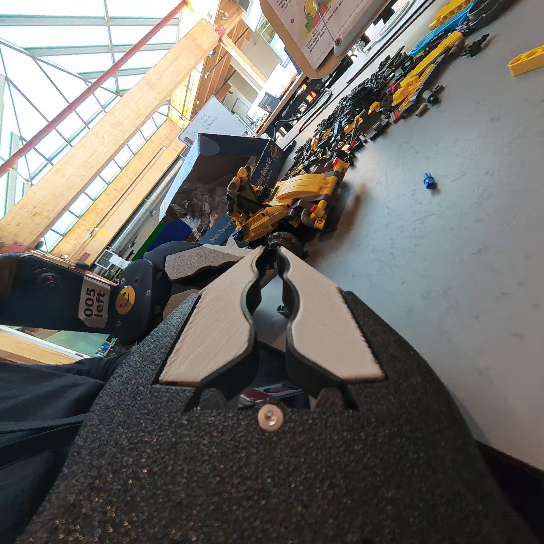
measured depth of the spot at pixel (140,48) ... 4926 millimetres.
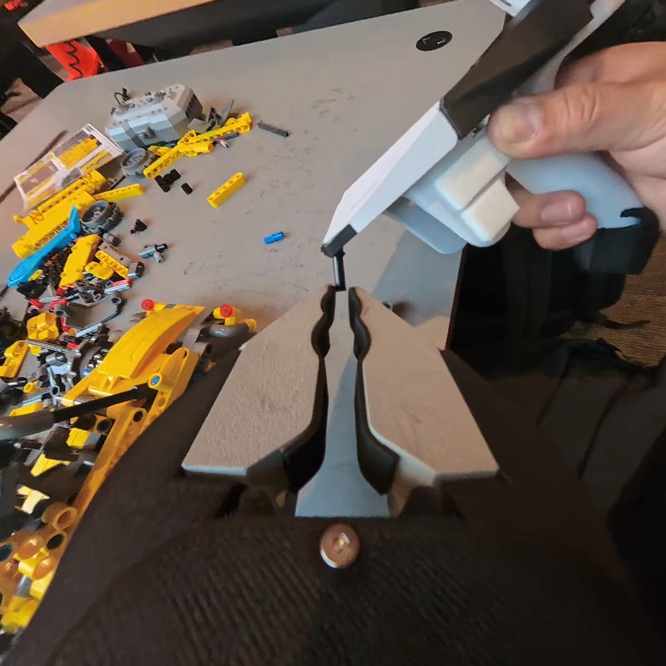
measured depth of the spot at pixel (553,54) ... 105 millimetres.
